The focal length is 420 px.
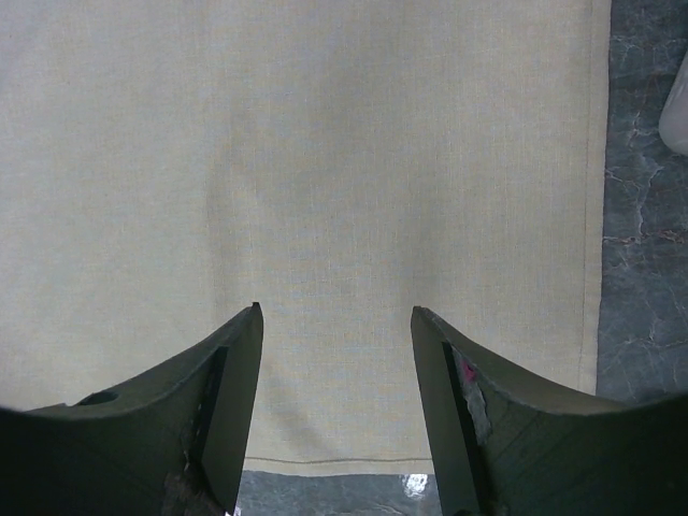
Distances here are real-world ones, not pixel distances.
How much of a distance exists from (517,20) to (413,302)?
0.178 meters

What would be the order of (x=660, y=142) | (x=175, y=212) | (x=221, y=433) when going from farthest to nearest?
1. (x=175, y=212)
2. (x=660, y=142)
3. (x=221, y=433)

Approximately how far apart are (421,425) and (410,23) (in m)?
0.250

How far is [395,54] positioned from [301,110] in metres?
0.067

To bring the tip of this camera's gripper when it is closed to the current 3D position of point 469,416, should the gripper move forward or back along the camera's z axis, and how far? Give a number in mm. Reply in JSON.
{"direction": "back", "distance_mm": 64}

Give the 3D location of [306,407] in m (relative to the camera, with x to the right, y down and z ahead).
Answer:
(-0.023, 0.100, 0.280)

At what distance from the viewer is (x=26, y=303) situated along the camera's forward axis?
12.07 inches

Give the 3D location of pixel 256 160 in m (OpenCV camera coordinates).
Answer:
(-0.056, -0.064, 0.273)

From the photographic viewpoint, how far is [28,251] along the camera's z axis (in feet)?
0.995

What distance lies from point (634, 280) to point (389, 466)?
0.190 meters

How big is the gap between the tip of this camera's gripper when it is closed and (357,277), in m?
0.121

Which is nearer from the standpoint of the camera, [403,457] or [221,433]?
[221,433]

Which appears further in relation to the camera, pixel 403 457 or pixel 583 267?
pixel 403 457

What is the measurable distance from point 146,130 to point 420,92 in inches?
7.20

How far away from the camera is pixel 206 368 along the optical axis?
94 millimetres

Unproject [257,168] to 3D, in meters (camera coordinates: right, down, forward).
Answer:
(-0.055, -0.059, 0.273)

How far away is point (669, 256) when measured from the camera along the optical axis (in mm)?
240

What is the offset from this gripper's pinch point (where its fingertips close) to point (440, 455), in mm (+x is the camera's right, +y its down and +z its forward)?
(28, 31, -38)

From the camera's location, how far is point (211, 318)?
11.24 inches

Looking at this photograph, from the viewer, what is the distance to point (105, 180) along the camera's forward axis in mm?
290

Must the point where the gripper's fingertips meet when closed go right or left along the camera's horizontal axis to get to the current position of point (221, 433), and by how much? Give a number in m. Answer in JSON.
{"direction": "left", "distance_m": 0.026}

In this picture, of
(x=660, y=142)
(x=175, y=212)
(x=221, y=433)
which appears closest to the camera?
(x=221, y=433)

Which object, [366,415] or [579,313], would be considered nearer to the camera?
[579,313]

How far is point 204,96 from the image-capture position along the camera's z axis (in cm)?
27.5

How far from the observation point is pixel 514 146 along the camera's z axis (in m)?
0.249

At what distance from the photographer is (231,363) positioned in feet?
0.350

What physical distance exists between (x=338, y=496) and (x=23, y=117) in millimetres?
344
